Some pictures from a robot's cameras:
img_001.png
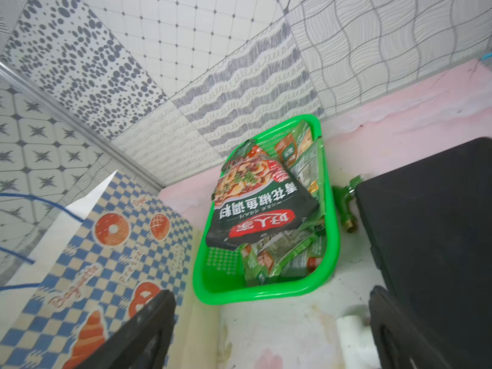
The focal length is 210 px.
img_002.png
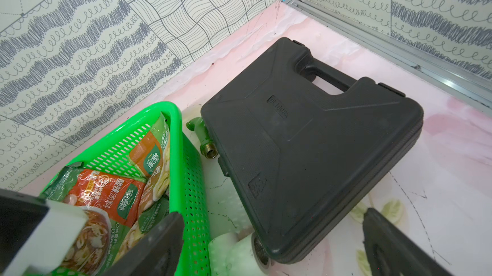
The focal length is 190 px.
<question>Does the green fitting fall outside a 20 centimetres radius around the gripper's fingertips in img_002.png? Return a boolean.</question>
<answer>True</answer>
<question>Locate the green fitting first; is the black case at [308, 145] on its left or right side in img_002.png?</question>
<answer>Right</answer>
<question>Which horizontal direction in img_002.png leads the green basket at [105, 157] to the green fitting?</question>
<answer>Right</answer>
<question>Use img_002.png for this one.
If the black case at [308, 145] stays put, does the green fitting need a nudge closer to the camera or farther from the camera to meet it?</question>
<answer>Closer</answer>
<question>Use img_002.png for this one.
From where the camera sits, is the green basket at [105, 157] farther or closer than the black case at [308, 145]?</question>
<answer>Farther</answer>
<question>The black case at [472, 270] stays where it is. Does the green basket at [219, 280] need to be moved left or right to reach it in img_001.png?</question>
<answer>Right</answer>
